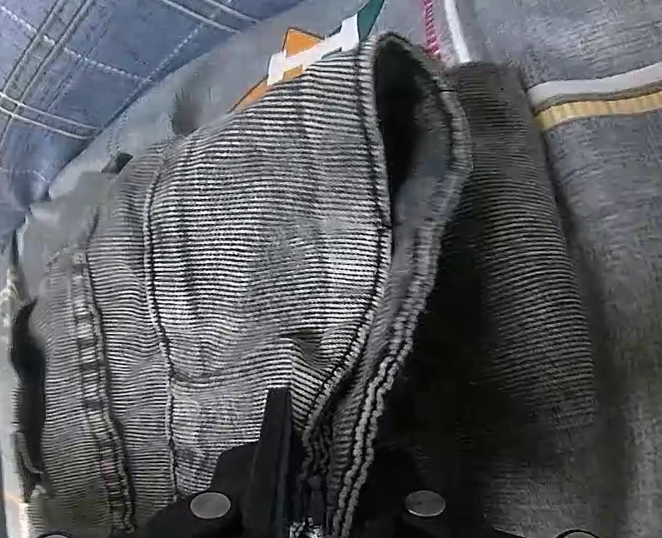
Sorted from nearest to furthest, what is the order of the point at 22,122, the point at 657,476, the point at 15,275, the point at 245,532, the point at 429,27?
1. the point at 245,532
2. the point at 657,476
3. the point at 429,27
4. the point at 22,122
5. the point at 15,275

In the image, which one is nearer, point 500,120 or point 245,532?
point 245,532

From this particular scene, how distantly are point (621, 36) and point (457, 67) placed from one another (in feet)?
0.20

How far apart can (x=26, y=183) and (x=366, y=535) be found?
1.430 feet

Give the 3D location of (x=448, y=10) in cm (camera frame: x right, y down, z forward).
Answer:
(4.8, -10.4, 18.5)

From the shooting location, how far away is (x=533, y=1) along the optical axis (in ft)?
0.53

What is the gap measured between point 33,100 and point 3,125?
42 mm

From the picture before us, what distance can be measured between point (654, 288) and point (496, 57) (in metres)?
0.10

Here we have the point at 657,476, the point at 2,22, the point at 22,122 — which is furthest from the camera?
the point at 22,122

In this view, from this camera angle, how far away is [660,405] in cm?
11.5

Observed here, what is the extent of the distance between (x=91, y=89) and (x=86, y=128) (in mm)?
42

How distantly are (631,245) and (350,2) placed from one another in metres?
0.18

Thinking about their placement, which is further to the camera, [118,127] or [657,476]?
[118,127]

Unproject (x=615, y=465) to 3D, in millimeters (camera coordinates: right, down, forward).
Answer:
(79, 54, 119)

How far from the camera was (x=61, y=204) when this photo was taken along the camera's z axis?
36.8 centimetres

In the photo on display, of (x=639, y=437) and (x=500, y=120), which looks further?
(x=500, y=120)

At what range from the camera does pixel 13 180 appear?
0.38 m

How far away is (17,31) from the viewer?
25.9 cm

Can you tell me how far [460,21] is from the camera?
180mm

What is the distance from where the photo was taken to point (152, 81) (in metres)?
0.31

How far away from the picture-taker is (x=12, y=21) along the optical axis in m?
0.25

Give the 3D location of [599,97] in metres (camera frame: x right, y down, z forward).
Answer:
(0.085, -0.054, 0.139)

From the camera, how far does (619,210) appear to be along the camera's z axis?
0.13 meters
